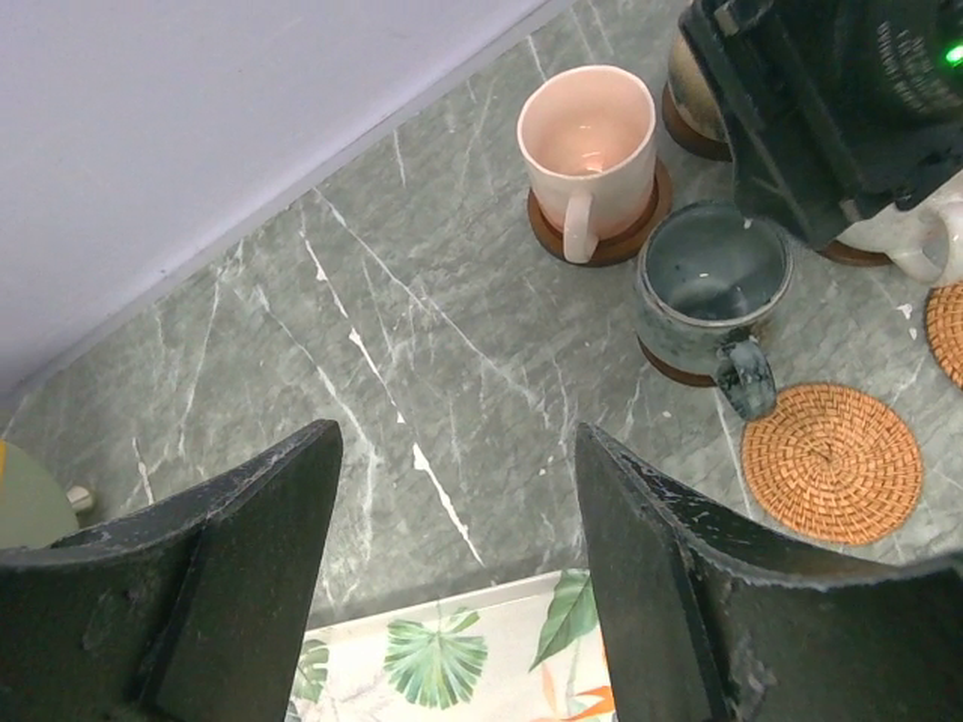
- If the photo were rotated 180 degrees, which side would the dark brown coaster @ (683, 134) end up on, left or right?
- Left.
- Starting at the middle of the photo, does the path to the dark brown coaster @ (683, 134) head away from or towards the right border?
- Towards.
